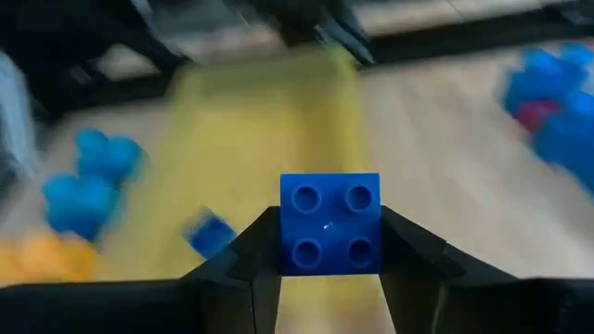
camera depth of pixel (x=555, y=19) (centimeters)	39.9
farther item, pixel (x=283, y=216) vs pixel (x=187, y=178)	pixel (x=187, y=178)
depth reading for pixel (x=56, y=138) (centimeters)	42.6
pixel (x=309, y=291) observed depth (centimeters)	23.5
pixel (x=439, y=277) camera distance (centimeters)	6.1
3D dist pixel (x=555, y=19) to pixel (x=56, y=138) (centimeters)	71.0
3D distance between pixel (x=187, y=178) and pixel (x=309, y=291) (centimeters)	17.0
